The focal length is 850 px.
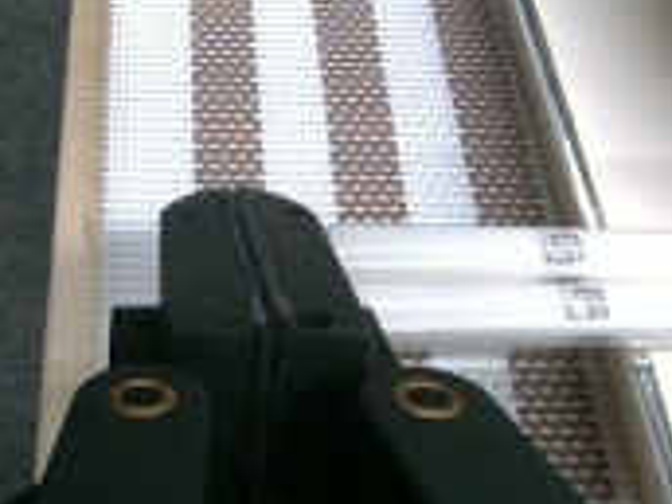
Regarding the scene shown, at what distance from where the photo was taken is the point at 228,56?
0.150 meters

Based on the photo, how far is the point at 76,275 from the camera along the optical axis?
138 mm

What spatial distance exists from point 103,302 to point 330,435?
5.8 cm

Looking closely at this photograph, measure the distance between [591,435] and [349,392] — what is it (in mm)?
65

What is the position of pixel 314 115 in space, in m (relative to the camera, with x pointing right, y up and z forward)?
(-0.004, 0.024, 0.148)

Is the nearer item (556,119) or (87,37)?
(556,119)

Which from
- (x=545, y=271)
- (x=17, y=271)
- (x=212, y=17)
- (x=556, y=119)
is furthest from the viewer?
(x=17, y=271)

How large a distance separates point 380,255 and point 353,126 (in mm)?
58

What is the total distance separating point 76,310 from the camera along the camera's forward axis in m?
0.135

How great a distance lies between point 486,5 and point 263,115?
51 mm

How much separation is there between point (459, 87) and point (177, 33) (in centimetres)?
5.1

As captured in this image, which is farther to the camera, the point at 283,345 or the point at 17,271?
the point at 17,271

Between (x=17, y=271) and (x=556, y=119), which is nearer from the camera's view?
(x=556, y=119)

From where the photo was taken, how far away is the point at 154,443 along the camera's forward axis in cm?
6.2

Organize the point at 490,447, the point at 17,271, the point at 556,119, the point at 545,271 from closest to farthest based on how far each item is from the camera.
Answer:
the point at 490,447 < the point at 545,271 < the point at 556,119 < the point at 17,271

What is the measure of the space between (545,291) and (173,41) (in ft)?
0.257

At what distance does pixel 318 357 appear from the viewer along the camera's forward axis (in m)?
0.077

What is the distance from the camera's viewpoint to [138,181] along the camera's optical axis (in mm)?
135

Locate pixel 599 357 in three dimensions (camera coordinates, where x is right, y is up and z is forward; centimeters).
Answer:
(3.5, -1.4, 12.7)

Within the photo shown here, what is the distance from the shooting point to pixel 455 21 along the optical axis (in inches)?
6.46

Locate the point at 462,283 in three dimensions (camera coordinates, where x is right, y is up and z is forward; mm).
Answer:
(14, -3, 101)

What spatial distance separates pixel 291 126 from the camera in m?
0.146

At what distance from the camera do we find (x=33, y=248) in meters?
0.871
